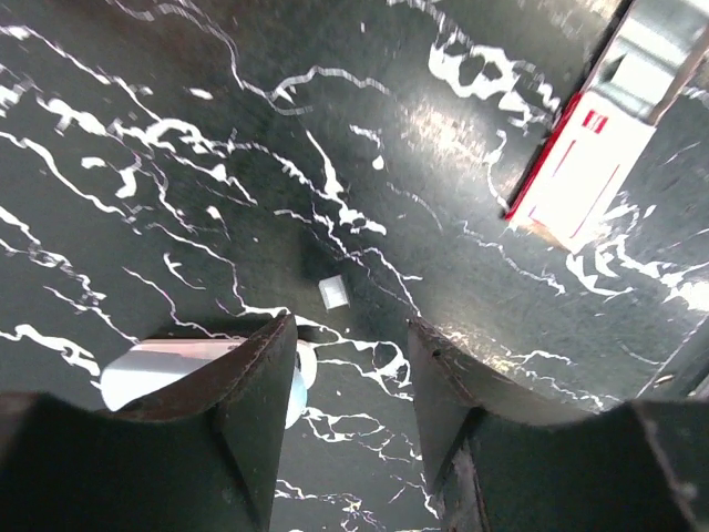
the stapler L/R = left
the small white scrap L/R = left
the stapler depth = 209 mm
